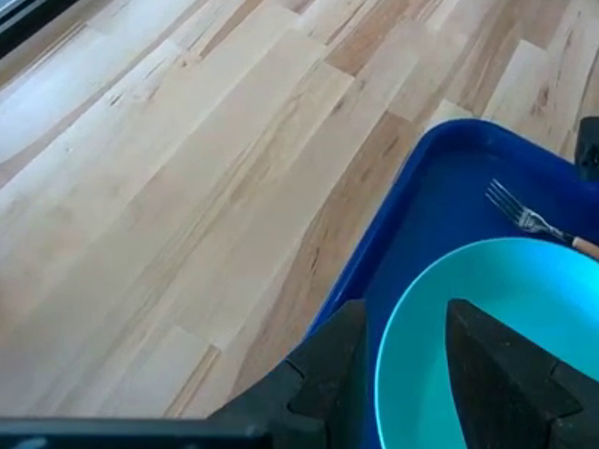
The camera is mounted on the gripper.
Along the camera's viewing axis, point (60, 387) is 13.8 in out.
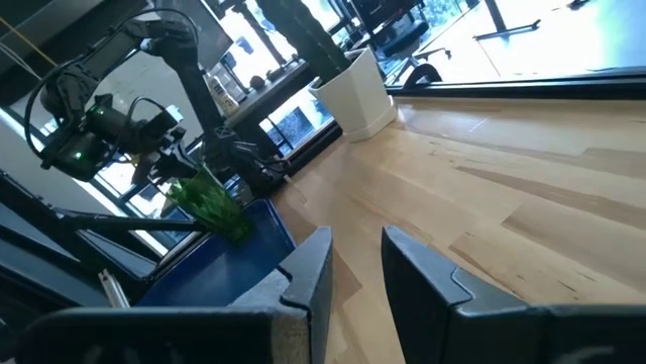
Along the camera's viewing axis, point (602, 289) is 8.5 in out.
